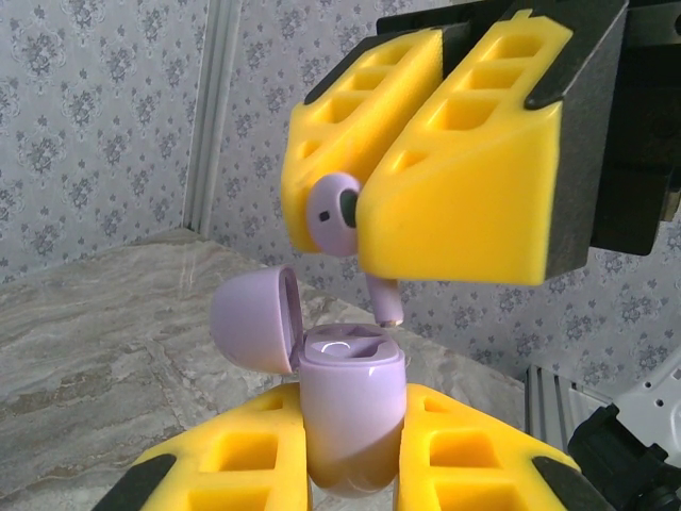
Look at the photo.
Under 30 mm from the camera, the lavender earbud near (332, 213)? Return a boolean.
False
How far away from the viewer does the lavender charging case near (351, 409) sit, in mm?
70
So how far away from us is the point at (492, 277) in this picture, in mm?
79
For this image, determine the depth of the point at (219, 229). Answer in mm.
910
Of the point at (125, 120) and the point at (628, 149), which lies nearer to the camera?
point at (628, 149)
